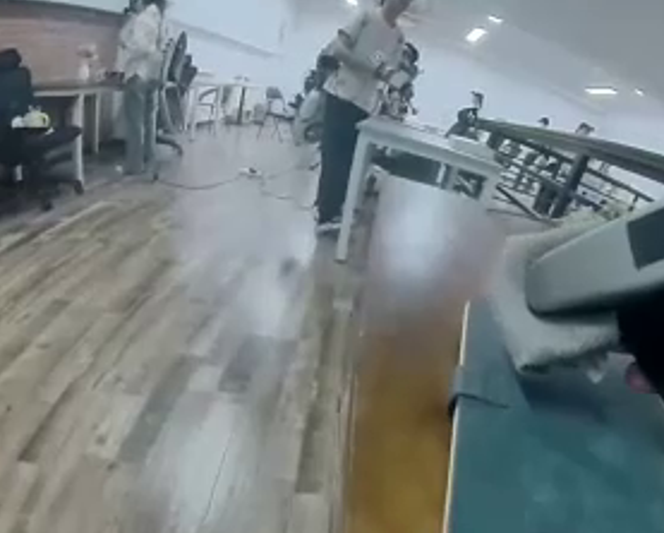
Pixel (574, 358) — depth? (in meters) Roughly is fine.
Roughly 0.12 meters

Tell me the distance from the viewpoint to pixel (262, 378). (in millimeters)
Roughly 1231 millimeters

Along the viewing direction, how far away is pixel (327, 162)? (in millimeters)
Roughly 2515 millimeters

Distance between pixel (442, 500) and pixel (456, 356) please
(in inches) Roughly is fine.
Roughly 4 inches

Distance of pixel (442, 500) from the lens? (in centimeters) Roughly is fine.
Roughly 11 centimeters

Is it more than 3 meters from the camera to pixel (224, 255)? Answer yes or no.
No

